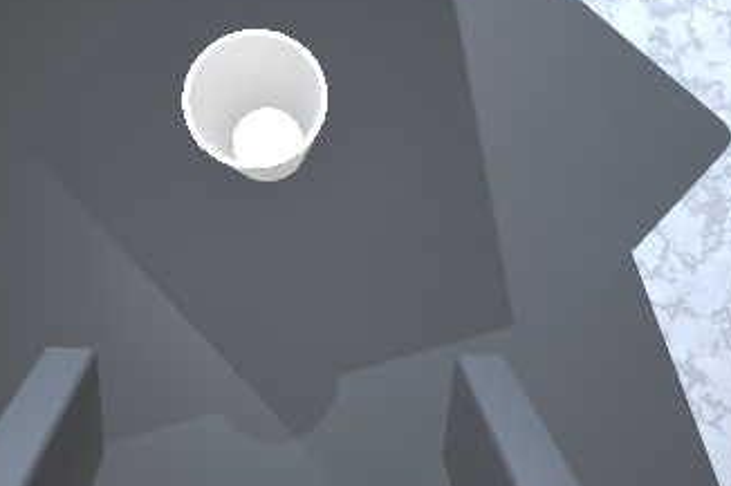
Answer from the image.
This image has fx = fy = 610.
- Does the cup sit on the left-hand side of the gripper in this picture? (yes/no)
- yes
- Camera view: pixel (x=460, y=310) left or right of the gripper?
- Pretty sure it's right.
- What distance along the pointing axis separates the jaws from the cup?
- 31.1 centimeters forward.
